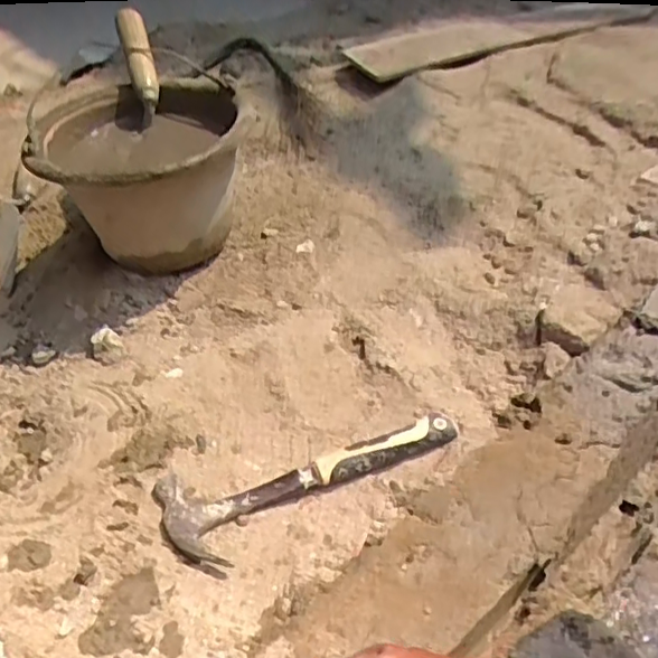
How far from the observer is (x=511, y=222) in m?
0.942

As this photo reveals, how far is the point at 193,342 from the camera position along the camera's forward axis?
799mm

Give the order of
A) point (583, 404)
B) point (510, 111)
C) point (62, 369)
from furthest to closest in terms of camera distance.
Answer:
1. point (510, 111)
2. point (62, 369)
3. point (583, 404)

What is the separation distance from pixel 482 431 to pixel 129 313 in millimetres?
432

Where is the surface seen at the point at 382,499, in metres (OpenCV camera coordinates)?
(0.051, 0.162, 0.648)

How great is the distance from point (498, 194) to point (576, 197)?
11.0cm

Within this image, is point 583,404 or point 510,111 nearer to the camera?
point 583,404

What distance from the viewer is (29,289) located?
966 mm

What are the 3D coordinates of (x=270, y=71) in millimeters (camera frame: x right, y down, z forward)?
(-112, -492, 1298)

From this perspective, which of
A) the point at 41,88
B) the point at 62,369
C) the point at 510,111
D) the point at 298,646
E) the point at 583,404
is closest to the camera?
the point at 298,646

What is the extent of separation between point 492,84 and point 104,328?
720mm

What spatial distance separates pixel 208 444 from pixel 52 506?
0.518ft

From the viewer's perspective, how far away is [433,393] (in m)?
0.730

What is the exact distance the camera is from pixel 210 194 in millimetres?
806

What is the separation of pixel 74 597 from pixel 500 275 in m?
0.609

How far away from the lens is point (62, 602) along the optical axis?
58.5cm

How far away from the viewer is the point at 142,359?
30.27 inches

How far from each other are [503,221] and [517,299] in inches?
6.10

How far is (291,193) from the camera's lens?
1.006 meters

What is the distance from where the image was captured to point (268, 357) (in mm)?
756

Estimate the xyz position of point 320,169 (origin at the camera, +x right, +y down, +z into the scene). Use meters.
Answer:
(-0.013, -0.243, 1.040)
